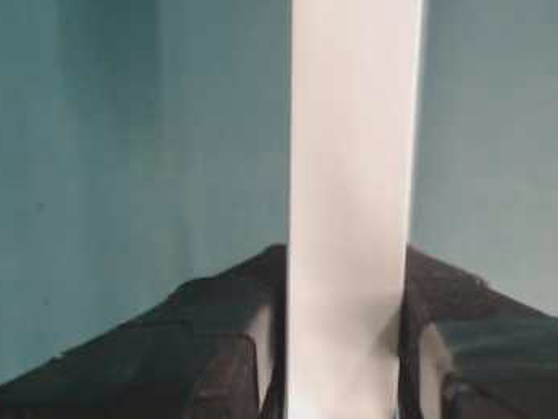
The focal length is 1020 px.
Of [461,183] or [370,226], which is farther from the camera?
[461,183]

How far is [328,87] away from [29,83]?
0.25m

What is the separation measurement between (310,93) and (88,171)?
0.26 metres

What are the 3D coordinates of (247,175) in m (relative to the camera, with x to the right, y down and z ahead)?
(-0.011, -0.012, 0.366)

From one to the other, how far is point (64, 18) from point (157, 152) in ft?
0.18

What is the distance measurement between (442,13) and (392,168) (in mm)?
224

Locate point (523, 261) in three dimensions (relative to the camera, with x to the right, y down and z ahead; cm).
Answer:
(9.1, 1.9, 37.3)

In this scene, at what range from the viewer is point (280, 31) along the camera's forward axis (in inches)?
13.44

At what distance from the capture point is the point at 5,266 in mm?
386

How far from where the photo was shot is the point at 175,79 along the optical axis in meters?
0.35

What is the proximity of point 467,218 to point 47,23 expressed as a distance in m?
0.16

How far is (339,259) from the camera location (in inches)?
5.10

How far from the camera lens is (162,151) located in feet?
1.19

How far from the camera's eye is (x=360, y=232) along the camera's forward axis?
0.421 ft

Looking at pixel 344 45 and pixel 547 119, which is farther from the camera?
pixel 547 119

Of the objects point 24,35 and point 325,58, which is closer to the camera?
point 325,58

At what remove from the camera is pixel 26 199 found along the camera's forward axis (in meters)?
0.37

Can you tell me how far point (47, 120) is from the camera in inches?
14.20

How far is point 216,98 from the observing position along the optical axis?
1.156 ft

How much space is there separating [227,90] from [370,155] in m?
0.23

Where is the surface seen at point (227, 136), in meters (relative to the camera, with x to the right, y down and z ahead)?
(-0.018, -0.026, 0.359)
